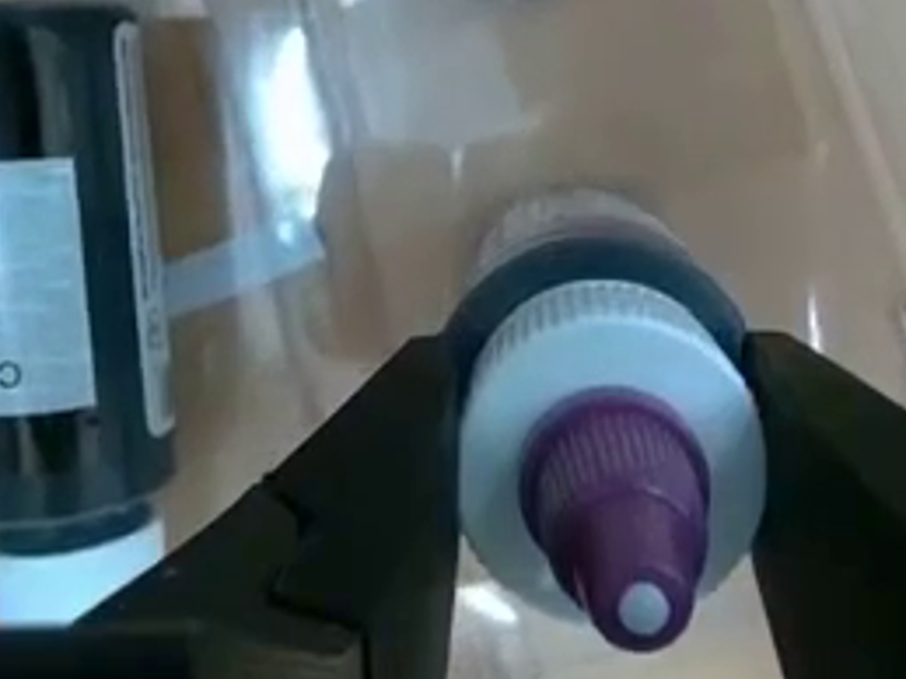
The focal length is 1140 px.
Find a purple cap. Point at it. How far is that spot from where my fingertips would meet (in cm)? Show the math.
Where the fingertips would meet: at (625, 399), depth ≈ 10.9 cm
Purple cap: at (610, 470), depth ≈ 8.6 cm
Ahead = object depth - fingertip depth = 8.6 - 10.9 = -2.3 cm
Right of the fingertips ≈ -0.3 cm
Down from the fingertips ≈ 0.1 cm
Distance = sqrt(ahead^2 + right^2 + down^2) = sqrt((-2.3)^2 + (-0.3)^2 + 0.1^2) = 2.3 cm
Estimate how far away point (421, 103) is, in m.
0.194
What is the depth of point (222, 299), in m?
0.201
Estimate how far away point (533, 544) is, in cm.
9.4
